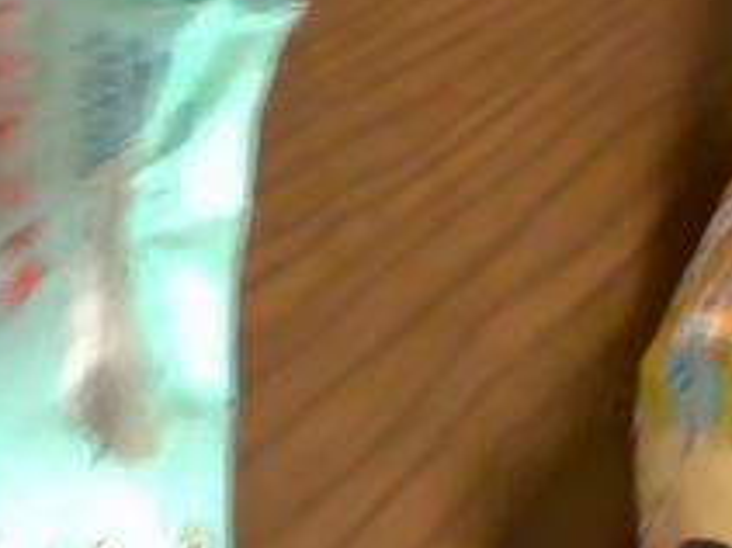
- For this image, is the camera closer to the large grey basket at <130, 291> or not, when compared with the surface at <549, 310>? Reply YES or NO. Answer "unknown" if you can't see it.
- unknown
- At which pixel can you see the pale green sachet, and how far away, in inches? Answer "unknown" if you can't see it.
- <39, 300>, 5.6 in
